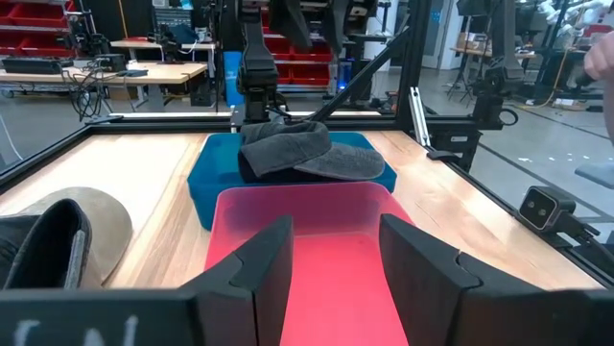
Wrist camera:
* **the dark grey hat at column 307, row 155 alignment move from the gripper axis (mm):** left: 14; down: 53
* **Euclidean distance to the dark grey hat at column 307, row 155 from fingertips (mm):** 284
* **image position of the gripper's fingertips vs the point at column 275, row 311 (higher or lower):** higher
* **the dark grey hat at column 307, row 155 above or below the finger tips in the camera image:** above
